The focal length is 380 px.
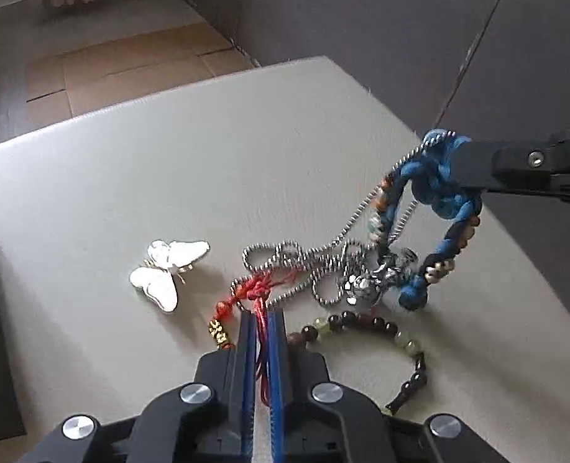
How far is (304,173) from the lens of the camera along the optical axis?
0.229m

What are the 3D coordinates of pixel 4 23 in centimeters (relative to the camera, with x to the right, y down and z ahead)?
(-114.1, -85.3, 107.9)

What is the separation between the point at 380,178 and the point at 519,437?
0.176 metres

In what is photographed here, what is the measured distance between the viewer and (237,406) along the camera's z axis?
71 mm

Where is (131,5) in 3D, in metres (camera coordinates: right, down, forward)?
(-0.614, -0.919, 1.268)

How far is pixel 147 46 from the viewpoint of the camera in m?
1.085

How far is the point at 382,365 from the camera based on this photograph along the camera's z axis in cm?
16.7

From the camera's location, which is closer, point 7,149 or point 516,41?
point 7,149

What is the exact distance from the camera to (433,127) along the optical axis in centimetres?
65.1

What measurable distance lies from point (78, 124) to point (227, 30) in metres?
1.101

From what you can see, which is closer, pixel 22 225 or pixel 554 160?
pixel 554 160

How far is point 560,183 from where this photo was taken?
10.7 centimetres

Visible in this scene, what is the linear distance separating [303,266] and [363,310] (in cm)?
3.7

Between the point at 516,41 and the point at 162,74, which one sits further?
the point at 162,74

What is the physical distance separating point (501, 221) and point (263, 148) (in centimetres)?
52.9

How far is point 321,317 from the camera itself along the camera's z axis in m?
0.177

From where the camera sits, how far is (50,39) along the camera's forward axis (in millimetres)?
1062

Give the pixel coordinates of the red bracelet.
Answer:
(255, 292)
